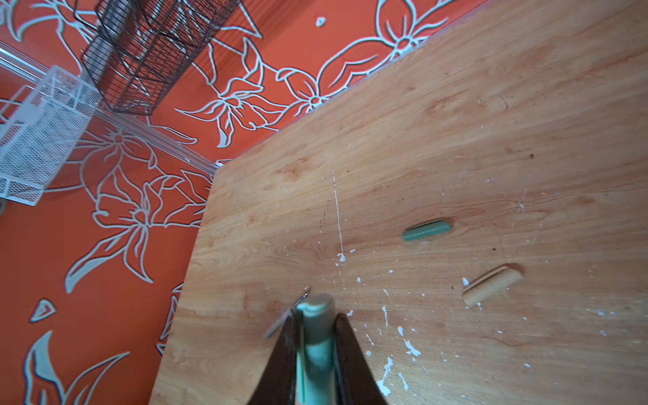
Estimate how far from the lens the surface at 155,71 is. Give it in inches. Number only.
21.2

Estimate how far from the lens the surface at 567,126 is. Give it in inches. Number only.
9.8

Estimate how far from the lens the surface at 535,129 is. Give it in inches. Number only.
10.5

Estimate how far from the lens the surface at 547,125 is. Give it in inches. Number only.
10.3

